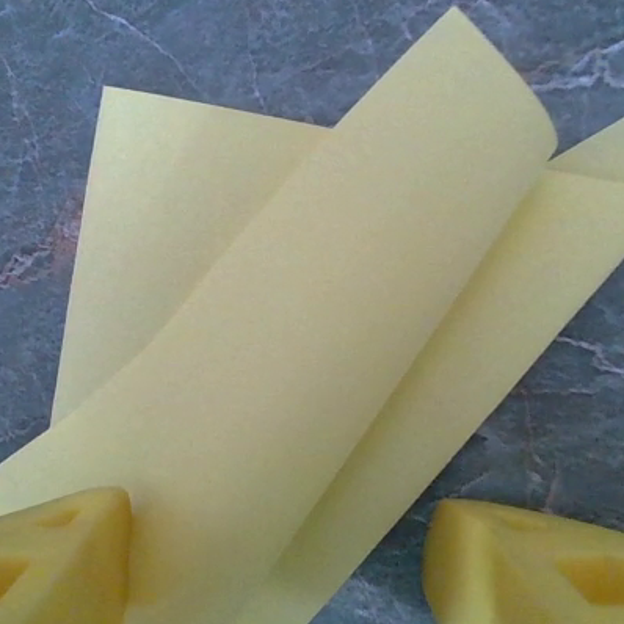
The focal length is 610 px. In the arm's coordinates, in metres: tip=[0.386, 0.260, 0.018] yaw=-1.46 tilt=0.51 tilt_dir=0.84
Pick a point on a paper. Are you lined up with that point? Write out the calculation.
Paper: pixel (314, 323)
Spot straight below the gripper: (290, 516)
Error right in the picture ≈ 0.005 m
Error up in the picture ≈ 0.031 m
Picture right, in the arm's axes = (cos(yaw), sin(yaw)) = (cos(-1.46), sin(-1.46)) = (0.111, -0.994)
Picture up, in the arm's axes = (-sin(yaw), cos(yaw)) = (0.994, 0.111)
Move = error right × picture right + error up × picture up = 0.005 × (0.111, -0.994) + 0.031 × (0.994, 0.111) = (0.031, -0.002) m
New position = tip + move = (0.386, 0.260) + (0.031, -0.002) = (0.417, 0.258) m
Distance to move = √(0.031² + (-0.002)²) = 0.031 m
Lined up (within 0.02 m)? 0.031 ≥ 0.02, so no
